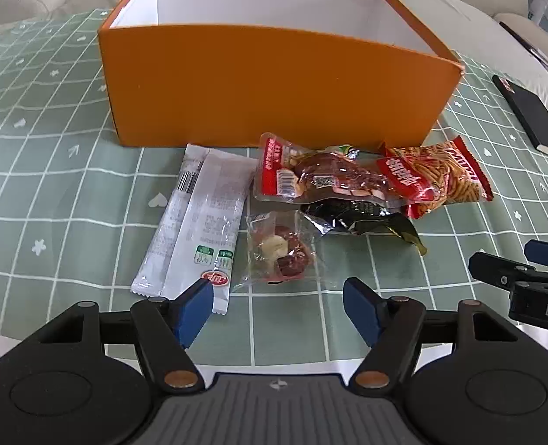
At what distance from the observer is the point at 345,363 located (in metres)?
0.20

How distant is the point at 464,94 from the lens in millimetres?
429

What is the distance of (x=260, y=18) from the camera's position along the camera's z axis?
36.4cm

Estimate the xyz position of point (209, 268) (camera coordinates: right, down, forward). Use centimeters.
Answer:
(-4.3, 3.1, 21.2)

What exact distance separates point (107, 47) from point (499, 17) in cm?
150.4

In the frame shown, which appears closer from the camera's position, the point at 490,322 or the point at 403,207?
the point at 490,322

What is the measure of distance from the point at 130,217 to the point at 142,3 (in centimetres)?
22.4

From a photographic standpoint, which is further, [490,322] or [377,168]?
[377,168]

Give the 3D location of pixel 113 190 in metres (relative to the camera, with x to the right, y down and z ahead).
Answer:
(-0.130, -0.025, 0.240)

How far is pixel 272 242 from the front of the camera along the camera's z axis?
20.7 centimetres

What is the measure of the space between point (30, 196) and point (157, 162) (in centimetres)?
12.3

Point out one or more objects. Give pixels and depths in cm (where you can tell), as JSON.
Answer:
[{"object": "long white packet", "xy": [200, 217], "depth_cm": 22.9}, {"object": "orange box", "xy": [277, 91], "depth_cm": 23.4}, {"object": "red meat pack", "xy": [320, 178], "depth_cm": 23.0}, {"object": "orange Mimi stick-snack bag", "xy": [447, 178], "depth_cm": 25.3}, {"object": "small clear pack", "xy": [281, 250]}, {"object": "dark green pack", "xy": [359, 222], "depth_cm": 22.5}]

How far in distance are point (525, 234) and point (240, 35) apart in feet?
1.15

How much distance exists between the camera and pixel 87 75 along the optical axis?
0.32 metres

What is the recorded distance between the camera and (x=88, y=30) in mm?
385

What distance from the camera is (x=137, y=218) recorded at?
23.2 centimetres

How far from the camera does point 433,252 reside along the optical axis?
0.838 feet

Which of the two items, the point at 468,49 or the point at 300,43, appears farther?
the point at 468,49
